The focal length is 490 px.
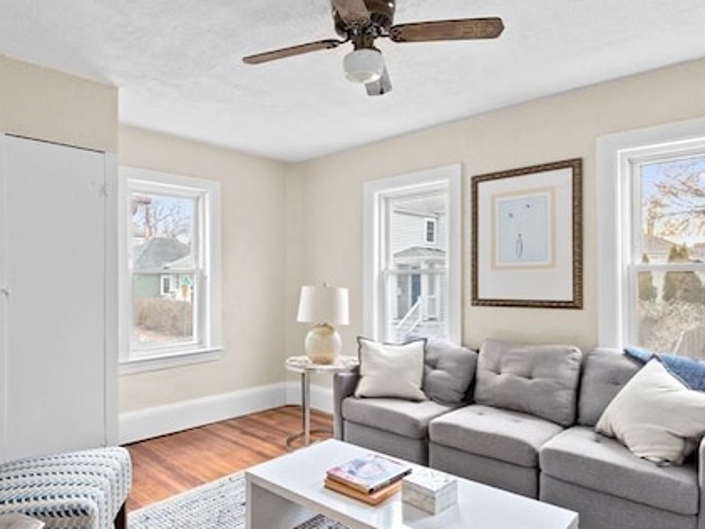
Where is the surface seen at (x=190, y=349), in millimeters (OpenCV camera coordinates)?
(-1426, 742, 4114)

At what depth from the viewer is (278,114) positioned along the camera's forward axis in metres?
3.53

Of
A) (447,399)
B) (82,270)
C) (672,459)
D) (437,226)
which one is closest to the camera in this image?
(672,459)

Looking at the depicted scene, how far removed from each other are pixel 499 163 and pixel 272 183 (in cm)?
221

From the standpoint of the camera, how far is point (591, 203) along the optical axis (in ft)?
10.5

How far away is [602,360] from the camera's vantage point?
292 centimetres

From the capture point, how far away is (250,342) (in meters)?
4.56

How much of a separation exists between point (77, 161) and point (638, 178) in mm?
3399

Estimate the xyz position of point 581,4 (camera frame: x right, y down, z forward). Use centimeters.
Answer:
(100, -114, 226)

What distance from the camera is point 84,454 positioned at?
201cm

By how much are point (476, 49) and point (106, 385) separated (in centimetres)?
287

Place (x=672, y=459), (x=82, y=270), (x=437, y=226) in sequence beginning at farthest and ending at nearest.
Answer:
1. (x=437, y=226)
2. (x=82, y=270)
3. (x=672, y=459)

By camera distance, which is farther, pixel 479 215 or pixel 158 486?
pixel 479 215

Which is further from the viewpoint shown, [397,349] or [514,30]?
[397,349]

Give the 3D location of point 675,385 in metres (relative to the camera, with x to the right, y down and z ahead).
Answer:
(1.55, 0.59, 2.46)

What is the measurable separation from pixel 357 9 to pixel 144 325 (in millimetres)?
2997

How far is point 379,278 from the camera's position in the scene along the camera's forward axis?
436 cm

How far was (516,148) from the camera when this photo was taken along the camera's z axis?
3.53 meters

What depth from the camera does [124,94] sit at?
121 inches

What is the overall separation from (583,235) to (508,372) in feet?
3.27

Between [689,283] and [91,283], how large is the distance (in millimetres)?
3505

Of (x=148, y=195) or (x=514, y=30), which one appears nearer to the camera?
(x=514, y=30)

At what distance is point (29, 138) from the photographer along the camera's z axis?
2594 millimetres
